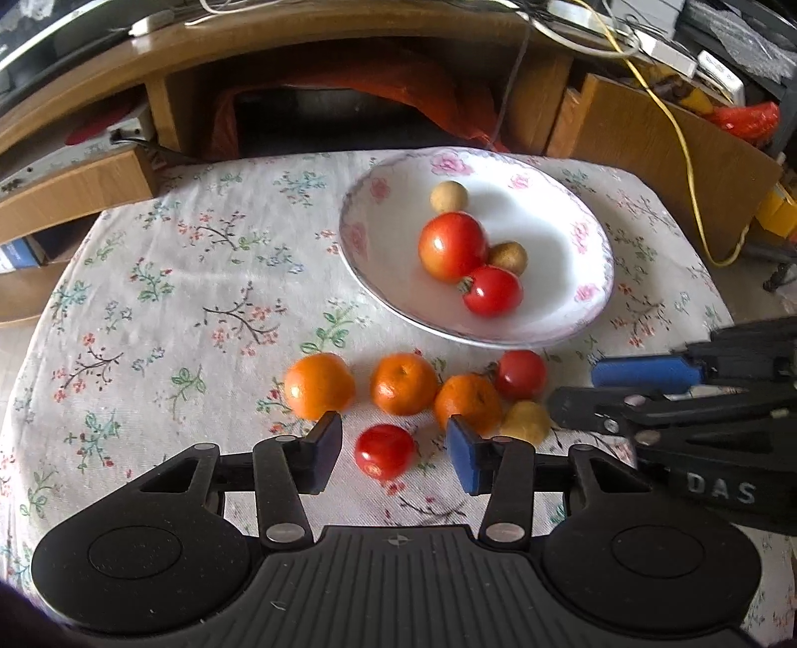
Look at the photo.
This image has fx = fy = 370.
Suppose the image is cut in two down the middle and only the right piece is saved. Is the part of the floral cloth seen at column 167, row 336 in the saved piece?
no

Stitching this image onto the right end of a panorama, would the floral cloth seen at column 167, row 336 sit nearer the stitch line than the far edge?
yes

